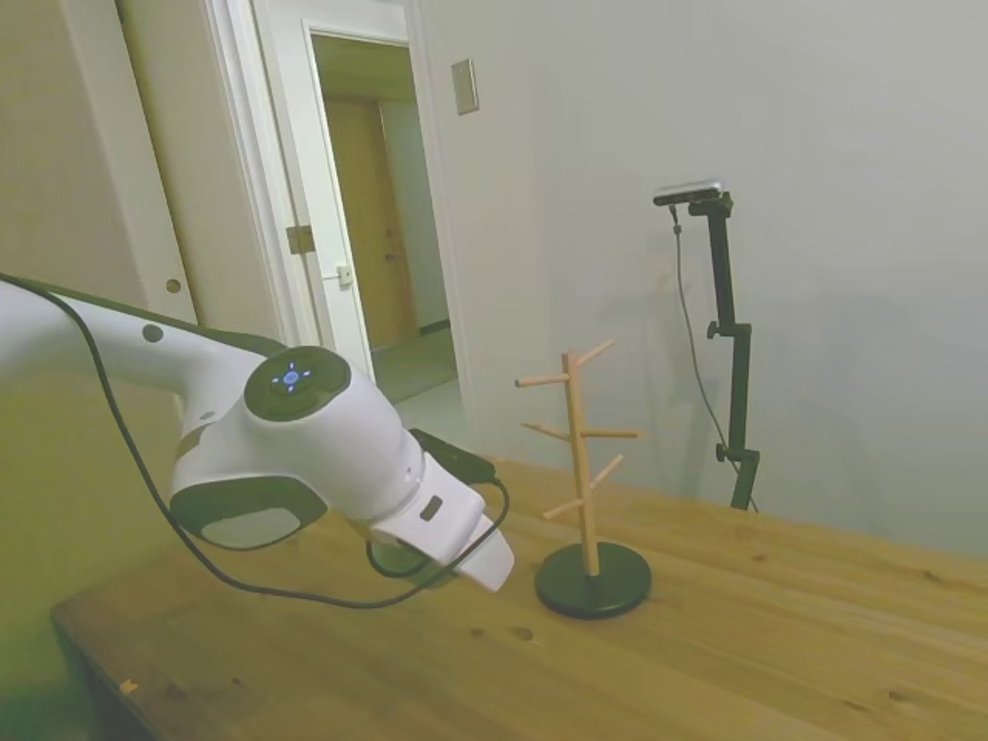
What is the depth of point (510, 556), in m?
0.527
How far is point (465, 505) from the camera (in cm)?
48.5
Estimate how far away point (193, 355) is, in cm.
48.0
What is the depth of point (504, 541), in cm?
51.4
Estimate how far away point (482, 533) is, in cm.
49.8
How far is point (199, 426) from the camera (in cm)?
45.3
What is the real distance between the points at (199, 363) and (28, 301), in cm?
11.9
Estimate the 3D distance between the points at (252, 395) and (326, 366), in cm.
5.2
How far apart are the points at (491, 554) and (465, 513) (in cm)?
5.1
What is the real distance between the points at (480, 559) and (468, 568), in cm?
1.3
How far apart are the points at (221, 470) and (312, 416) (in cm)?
8.2
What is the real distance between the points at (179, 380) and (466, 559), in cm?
27.4
